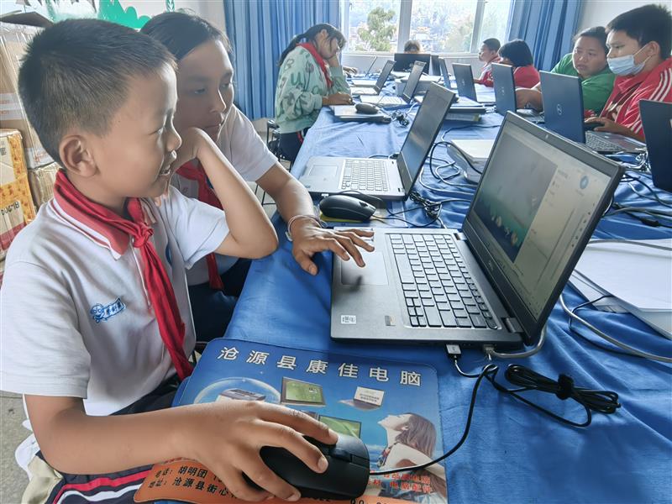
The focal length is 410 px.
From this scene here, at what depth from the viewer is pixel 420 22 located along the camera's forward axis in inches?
189

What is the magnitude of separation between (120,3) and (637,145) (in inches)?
122

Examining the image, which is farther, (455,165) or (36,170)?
(36,170)

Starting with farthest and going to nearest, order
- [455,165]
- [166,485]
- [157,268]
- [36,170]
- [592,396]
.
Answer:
1. [36,170]
2. [455,165]
3. [157,268]
4. [592,396]
5. [166,485]

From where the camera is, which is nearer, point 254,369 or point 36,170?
point 254,369

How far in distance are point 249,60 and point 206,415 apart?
4.91 m

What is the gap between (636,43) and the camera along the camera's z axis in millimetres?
1928

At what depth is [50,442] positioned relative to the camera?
46 centimetres

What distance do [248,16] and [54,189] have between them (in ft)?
15.2

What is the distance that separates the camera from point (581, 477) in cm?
39

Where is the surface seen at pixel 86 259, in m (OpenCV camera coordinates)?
(-0.36, 0.01, 0.58)

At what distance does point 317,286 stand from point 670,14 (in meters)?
2.40

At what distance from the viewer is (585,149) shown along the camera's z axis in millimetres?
507

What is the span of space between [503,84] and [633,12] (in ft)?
2.08

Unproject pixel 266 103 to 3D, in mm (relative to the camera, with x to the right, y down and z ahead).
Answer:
(-818, -1749, 4801)

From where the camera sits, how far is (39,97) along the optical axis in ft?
1.78

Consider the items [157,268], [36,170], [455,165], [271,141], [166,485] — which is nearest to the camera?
[166,485]

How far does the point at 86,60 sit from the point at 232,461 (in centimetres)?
52

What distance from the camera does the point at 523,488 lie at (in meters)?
0.39

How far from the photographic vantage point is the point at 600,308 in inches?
25.5

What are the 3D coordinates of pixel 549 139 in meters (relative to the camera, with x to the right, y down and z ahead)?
(0.32, -0.17, 0.60)

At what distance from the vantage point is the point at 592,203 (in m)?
0.47

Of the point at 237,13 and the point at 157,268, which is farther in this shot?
the point at 237,13
